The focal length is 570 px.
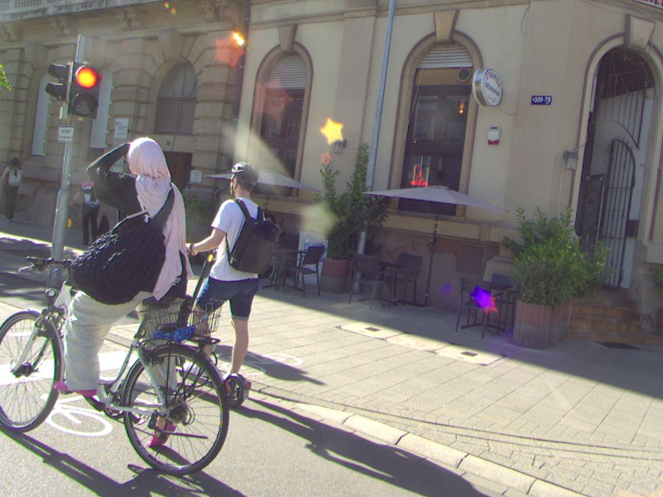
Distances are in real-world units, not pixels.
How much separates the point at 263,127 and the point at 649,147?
8.44m

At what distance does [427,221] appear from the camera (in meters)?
10.8

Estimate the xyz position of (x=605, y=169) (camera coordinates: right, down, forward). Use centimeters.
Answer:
(553, -153, 1108)

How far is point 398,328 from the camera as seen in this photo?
844cm

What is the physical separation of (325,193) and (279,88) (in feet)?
10.0

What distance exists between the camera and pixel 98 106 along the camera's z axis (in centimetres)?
858

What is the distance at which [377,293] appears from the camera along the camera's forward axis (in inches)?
456

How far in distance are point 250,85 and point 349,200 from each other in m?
4.39

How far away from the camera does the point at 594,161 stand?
11392mm

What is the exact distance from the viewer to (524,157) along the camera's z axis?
9678mm

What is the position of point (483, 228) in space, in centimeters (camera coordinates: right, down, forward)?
(275, -35, 1016)

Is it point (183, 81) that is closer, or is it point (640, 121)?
point (640, 121)

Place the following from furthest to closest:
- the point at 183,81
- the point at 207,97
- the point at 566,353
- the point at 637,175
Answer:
the point at 183,81 → the point at 207,97 → the point at 637,175 → the point at 566,353

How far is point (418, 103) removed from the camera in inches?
457

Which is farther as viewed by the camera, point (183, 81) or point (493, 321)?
point (183, 81)

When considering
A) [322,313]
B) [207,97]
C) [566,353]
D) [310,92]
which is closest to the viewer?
[566,353]

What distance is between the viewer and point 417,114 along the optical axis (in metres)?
11.6

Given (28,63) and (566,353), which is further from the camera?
(28,63)

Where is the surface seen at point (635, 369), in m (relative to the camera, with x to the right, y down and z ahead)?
(4.11, 1.58, 7.47)

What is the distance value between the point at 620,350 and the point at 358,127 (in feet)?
21.1

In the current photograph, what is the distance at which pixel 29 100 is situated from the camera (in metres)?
20.2

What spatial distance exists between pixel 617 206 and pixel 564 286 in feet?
11.5

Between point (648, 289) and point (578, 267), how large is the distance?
2554 mm
